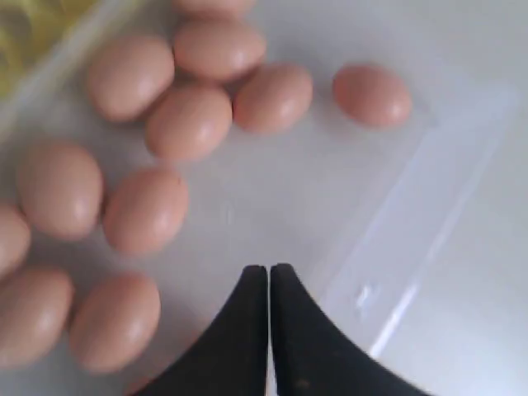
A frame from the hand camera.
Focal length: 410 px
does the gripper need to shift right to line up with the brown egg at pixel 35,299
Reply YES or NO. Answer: NO
